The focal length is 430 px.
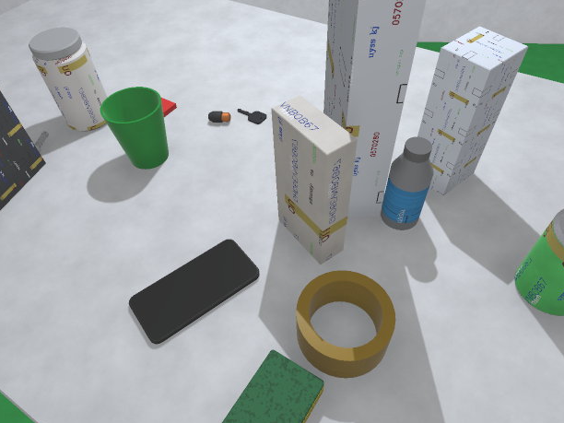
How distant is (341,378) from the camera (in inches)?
17.62

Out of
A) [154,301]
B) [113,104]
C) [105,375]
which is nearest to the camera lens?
[105,375]

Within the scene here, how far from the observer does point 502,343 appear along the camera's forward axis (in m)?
0.466

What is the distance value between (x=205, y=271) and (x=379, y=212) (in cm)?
24.2

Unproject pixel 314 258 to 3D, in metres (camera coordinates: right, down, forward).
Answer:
(0.041, 0.060, 0.543)

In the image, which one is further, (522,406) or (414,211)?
(414,211)

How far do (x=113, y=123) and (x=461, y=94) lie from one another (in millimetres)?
443

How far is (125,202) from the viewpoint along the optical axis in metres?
0.618

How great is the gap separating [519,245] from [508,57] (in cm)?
23.1

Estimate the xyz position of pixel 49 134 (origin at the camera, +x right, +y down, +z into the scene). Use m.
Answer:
(-0.396, -0.132, 0.725)

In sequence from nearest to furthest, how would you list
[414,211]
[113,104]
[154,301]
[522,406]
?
[522,406] < [154,301] < [414,211] < [113,104]

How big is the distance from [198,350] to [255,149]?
1.086 ft

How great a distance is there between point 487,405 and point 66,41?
713 mm

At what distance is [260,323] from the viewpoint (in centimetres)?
49.0

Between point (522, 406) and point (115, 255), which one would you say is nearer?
point (522, 406)

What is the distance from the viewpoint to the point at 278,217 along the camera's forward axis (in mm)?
580

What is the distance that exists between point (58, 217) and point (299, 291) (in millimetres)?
361

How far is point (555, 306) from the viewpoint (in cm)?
46.8

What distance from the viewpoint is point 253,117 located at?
0.728m

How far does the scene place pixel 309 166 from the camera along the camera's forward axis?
1.428ft

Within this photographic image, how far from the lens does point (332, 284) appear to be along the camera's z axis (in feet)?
1.544

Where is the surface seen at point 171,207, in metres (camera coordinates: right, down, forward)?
(-0.157, -0.005, 0.608)

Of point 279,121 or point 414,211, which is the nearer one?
point 279,121
